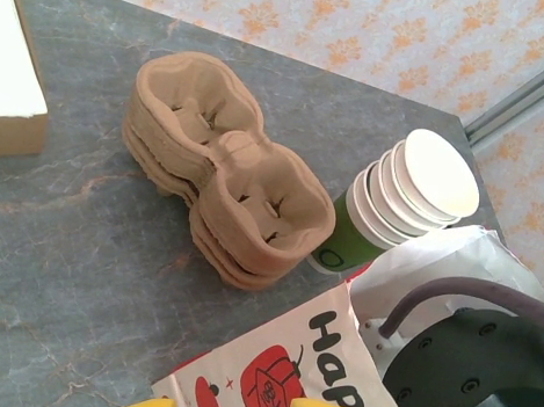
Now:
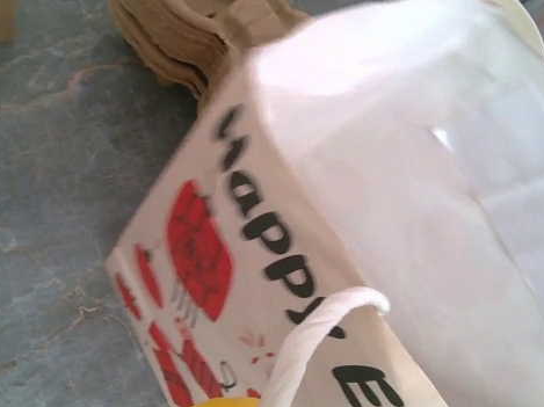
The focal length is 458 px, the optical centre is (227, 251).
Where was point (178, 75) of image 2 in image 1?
[174, 187]
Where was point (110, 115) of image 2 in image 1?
[114, 216]
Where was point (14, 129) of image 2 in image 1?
[31, 223]
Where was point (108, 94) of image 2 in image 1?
[114, 199]
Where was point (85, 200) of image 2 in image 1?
[85, 286]
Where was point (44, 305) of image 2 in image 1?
[37, 378]
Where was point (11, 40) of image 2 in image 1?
[39, 152]
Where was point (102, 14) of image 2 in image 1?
[116, 136]
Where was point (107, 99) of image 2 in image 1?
[113, 203]
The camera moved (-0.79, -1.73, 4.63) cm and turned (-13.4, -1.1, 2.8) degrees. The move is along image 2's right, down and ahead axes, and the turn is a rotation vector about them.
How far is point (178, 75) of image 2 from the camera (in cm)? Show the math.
In image 1: (174, 187)
Lens distortion: small
With the camera's turn undone = (174, 187) rotated by (13.4, 1.1, -2.8) degrees = (174, 75)
Shift in x = 174 - 178 = -4 px, too small to triangulate
Depth ~ 34.6 cm
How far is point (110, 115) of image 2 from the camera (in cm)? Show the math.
In image 1: (114, 216)
Lens distortion: small
With the camera's turn undone = (114, 216) rotated by (13.4, 1.1, -2.8) degrees = (114, 110)
Shift in y = 110 - 115 = -5 px, too small to triangulate
Depth ~ 36.9 cm
